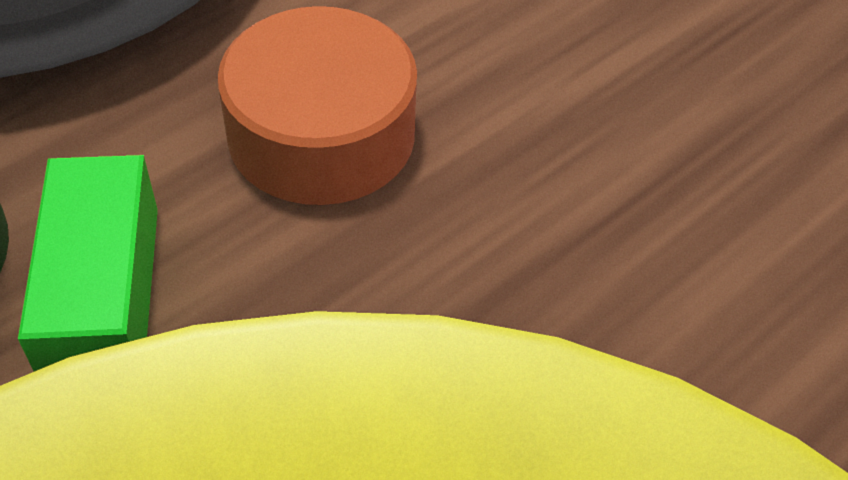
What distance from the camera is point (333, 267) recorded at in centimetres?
24.3

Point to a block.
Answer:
(89, 259)

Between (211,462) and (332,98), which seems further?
(332,98)

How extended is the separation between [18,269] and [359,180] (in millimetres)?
76

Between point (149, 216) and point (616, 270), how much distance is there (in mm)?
102

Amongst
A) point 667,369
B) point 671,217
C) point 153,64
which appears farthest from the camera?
point 153,64

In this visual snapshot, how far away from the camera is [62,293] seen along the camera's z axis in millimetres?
212

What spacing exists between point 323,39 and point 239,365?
0.286 feet

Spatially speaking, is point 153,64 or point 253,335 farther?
point 153,64

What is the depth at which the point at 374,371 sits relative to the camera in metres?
0.203

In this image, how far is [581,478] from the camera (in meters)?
0.197

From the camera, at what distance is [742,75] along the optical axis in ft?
0.929

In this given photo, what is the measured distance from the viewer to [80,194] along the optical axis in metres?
0.227

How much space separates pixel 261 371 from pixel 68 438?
0.115ft

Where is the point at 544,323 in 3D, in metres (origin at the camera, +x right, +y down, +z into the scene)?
(0.026, 0.018, 0.236)

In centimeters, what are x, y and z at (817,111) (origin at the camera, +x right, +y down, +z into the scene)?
(9.8, -3.2, 27.6)

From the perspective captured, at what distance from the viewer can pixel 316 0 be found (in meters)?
0.295

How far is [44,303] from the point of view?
0.211 meters
